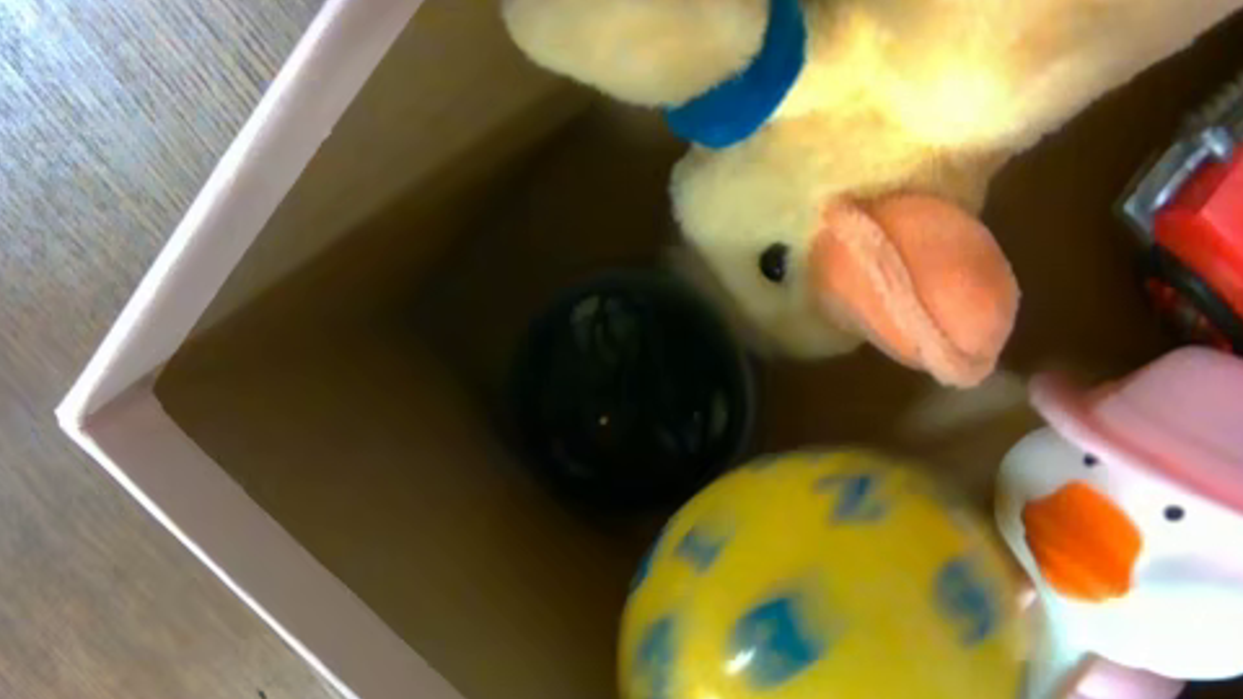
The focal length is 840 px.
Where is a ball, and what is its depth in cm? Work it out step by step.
Position in the image: (822, 643)
Edge pixels: (620, 658), (1024, 658)
Span in the image = 1024 - 620 = 404 px
Actual span ≈ 6.4 cm
Distance from the camera = focal length * actual span / span in the image = 840 * 6.4 / 404 = 13.3 cm
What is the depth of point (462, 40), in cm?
10.3
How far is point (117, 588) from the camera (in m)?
0.249
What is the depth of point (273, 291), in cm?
12.3
